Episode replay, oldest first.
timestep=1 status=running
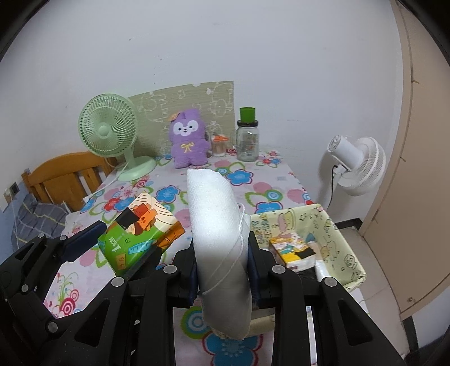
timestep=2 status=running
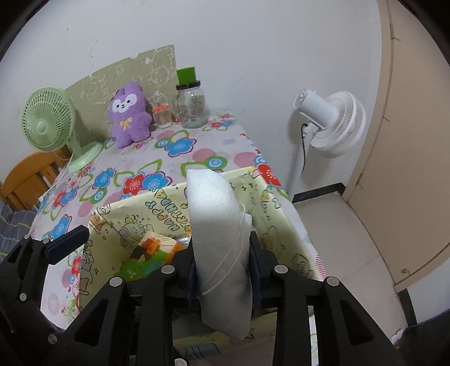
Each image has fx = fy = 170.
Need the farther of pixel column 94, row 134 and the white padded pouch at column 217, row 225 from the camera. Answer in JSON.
{"value": "pixel column 94, row 134"}

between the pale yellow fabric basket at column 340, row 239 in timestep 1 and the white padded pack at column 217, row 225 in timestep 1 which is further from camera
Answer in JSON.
{"value": "pale yellow fabric basket"}

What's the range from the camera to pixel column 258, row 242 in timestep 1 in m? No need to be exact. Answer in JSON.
{"value_m": 0.28}

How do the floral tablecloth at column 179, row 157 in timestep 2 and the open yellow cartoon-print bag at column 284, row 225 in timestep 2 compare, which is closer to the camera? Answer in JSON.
{"value": "open yellow cartoon-print bag"}

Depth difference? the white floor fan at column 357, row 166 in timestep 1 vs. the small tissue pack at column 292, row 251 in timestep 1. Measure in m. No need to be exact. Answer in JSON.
{"value_m": 0.34}

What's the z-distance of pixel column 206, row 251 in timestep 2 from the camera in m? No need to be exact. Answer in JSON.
{"value_m": 0.09}

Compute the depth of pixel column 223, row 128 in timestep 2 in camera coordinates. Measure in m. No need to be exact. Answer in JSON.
{"value_m": 0.48}

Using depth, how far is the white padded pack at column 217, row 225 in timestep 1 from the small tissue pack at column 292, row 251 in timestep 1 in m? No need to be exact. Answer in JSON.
{"value_m": 0.19}

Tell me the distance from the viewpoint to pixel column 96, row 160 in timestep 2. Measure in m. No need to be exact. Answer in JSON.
{"value_m": 0.46}

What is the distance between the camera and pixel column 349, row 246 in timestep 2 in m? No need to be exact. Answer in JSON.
{"value_m": 0.90}

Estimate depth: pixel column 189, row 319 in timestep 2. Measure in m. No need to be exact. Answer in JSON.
{"value_m": 0.15}

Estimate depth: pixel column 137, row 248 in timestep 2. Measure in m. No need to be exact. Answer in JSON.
{"value_m": 0.17}

